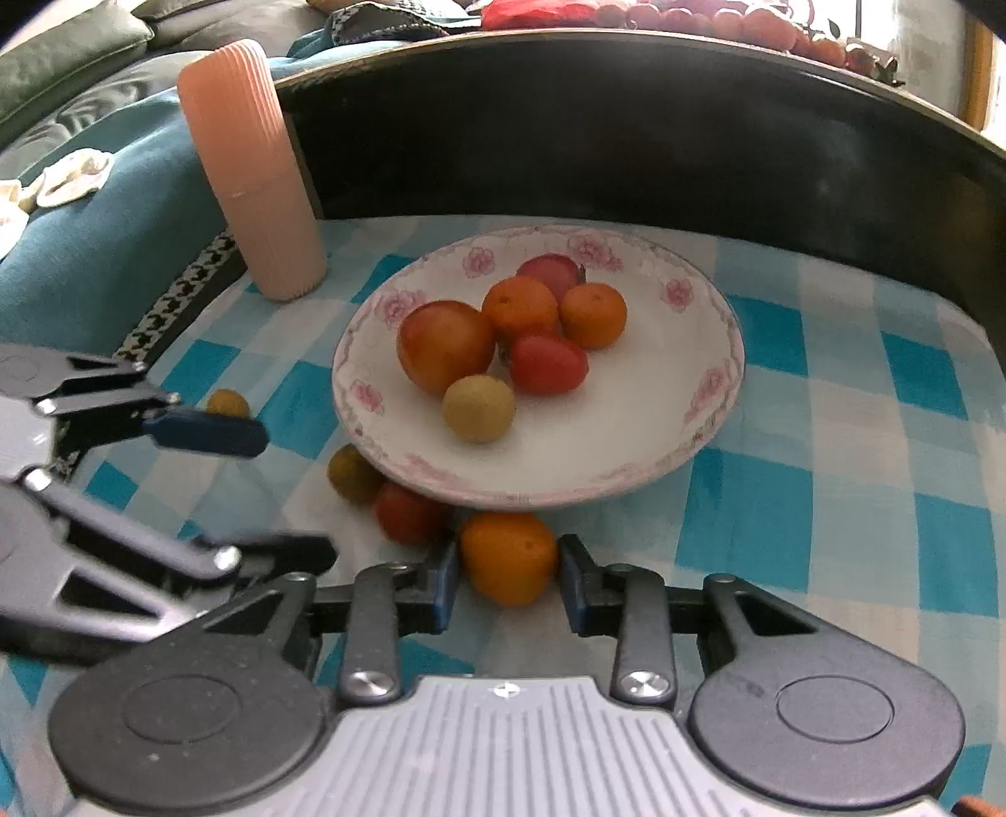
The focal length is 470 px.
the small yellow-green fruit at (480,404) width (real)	3cm
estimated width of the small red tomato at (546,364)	3cm
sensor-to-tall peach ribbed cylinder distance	17cm
